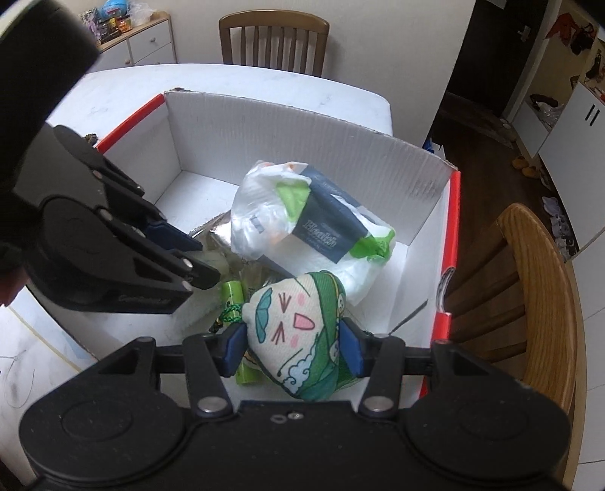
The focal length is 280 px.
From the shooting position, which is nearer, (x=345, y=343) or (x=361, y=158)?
(x=345, y=343)

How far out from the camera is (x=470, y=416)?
0.047 m

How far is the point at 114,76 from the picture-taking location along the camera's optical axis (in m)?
0.509

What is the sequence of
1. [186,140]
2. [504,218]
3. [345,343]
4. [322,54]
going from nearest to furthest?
[345,343] → [186,140] → [504,218] → [322,54]

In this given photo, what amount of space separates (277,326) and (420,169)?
0.164 m

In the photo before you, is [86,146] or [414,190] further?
[414,190]

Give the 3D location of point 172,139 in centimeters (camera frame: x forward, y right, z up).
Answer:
(27.1, -13.8, 13.2)

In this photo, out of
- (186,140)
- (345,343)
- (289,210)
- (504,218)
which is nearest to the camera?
(345,343)

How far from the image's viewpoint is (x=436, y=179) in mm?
199

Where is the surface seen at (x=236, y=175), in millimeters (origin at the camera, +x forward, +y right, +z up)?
(290, -66, 89)

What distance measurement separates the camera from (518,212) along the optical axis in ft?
1.043

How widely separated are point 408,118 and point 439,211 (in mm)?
1190

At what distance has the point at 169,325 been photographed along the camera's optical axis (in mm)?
218

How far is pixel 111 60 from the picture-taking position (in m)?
0.705

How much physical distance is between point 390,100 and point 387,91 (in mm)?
47

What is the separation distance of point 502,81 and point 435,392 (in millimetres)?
3098

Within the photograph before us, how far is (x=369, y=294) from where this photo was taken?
0.247 m

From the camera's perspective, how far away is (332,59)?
982 millimetres

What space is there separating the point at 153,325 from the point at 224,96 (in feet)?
0.688

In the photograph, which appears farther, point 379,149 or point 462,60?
point 462,60

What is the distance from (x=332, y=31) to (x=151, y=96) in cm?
86.8

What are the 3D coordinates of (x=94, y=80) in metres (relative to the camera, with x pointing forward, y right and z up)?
(0.511, -0.565, 0.498)

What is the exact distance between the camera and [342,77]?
104.7 cm
